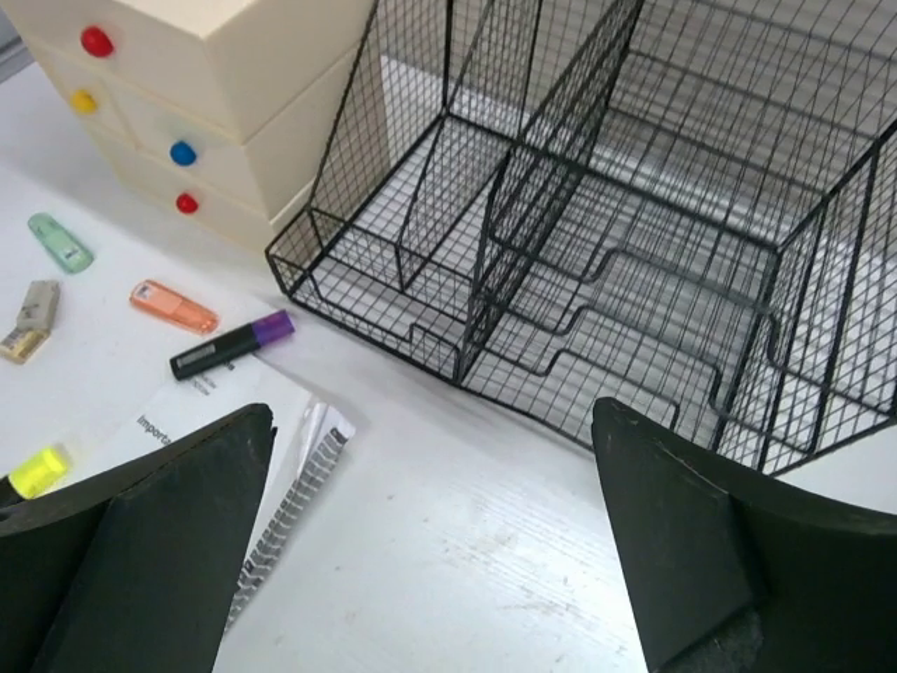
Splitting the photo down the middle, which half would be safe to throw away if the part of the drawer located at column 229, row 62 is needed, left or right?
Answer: Right
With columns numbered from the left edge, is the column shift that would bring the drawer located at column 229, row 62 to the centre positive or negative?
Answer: Positive
